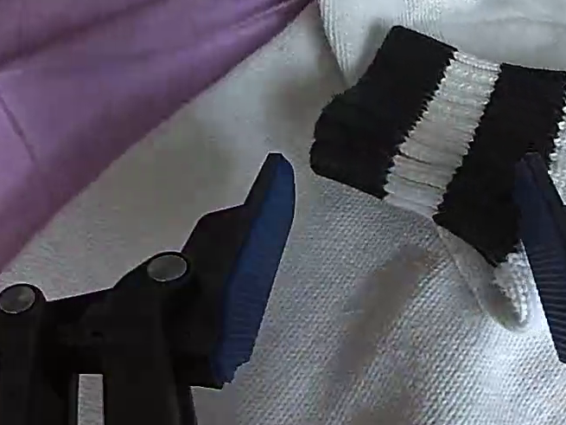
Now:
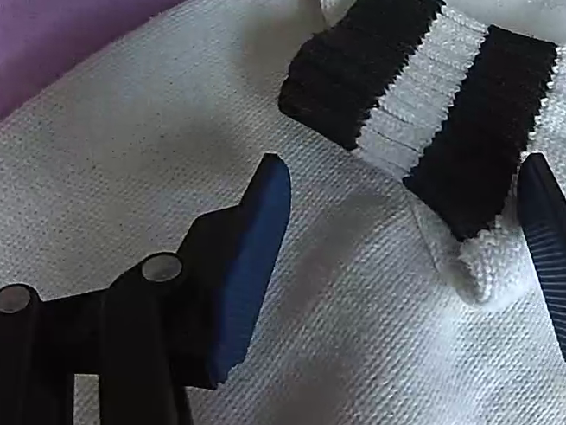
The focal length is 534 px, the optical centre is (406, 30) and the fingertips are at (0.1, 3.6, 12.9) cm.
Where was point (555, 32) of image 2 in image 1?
out of view
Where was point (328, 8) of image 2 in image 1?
[348, 71]
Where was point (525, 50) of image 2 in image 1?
[538, 81]
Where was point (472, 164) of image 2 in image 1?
[495, 193]
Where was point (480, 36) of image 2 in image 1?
[494, 75]
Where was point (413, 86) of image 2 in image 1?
[432, 128]
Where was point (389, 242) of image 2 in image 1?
[434, 294]
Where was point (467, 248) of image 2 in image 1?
[499, 273]
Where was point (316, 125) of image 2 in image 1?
[347, 178]
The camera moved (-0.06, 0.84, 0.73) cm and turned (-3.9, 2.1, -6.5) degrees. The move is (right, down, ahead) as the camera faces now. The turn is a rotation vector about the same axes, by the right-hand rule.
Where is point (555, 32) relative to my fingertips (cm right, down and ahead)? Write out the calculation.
In image 1: out of view, so can't triangulate
Depth by eye: about 19.6 cm
Right of the camera = (x - centre x) * depth / focal length = (555 - 406) * 19.6 / 534 = 5.5 cm
Down from the camera = (y - centre y) * depth / focal length = (32 - 30) * 19.6 / 534 = 0.1 cm
Offset = (right, down, depth) - fingertips = (5.5, 0.1, 19.6) - (0.1, 3.6, 12.9) = (5.4, -3.5, 6.7) cm
Would the fingertips close on that exact spot? no
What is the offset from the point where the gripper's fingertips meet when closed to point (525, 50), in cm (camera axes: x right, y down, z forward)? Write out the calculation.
In image 1: (538, 81)
Lens distortion: too large to triangulate
Depth by eye: about 15.8 cm
Right of the camera = (x - centre x) * depth / focal length = (525 - 406) * 15.8 / 534 = 3.5 cm
Down from the camera = (y - centre y) * depth / focal length = (50 - 30) * 15.8 / 534 = 0.6 cm
Offset = (right, down, depth) - fingertips = (3.5, 0.6, 15.8) - (0.1, 3.6, 12.9) = (3.4, -3.0, 2.9) cm
Would the fingertips close on that exact spot? no
